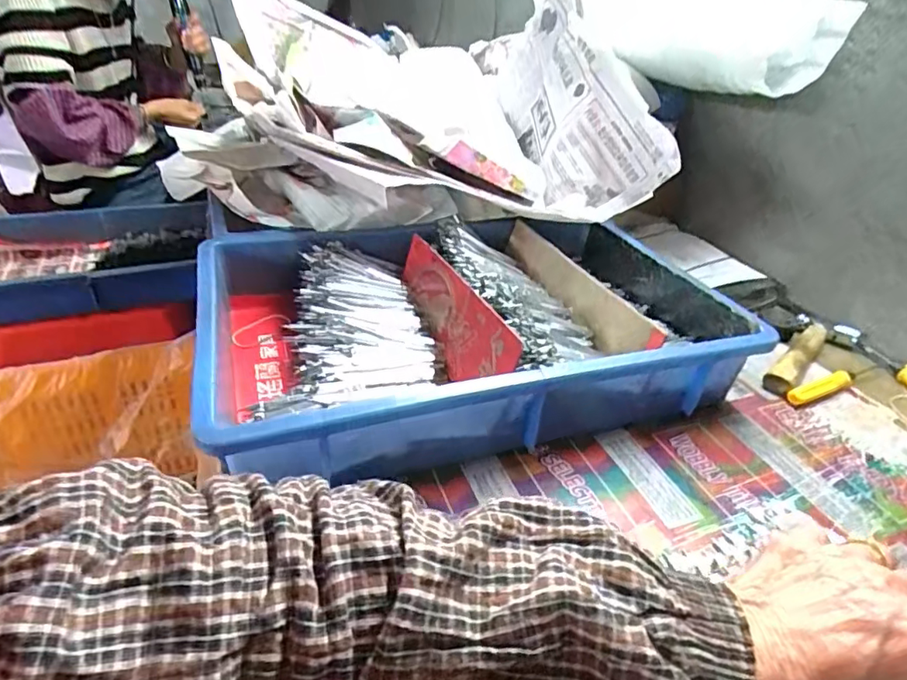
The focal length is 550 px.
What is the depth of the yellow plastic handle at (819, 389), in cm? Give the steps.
Edges: (787, 402), (852, 376)
True span: about 6.3 cm
Span in pixels = sqrt((852 - 787)^2 + (402 - 376)^2) = 70 px
Depth = focal length * true span / span in pixels = 550 * 6.3 / 70 = 49.5 cm
